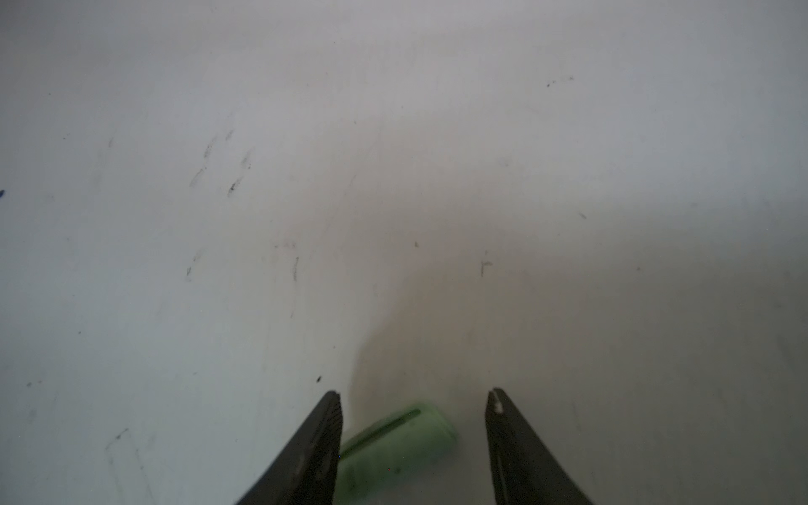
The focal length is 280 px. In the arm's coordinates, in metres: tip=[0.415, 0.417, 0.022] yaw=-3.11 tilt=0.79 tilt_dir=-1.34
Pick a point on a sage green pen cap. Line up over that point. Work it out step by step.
Sage green pen cap: at (392, 450)
Going straight down, the gripper lands at: (415, 404)
Error right in the picture ≈ -0.007 m
Error up in the picture ≈ -0.013 m
Picture right, in the arm's axes = (cos(yaw), sin(yaw)) = (cos(-3.11), sin(-3.11)) = (-1.000, -0.032)
Picture up, in the arm's axes = (-sin(yaw), cos(yaw)) = (0.032, -1.000)
Move = error right × picture right + error up × picture up = -0.007 × (-1.000, -0.032) + (-0.013) × (0.032, -1.000) = (0.007, 0.013) m
Target = tip + move = (0.415, 0.417) + (0.007, 0.013) = (0.422, 0.430) m
Distance to move = √(0.007² + 0.013²) = 0.015 m
Lined up before moving (within 0.02 m)? 0.015 < 0.02, so yes
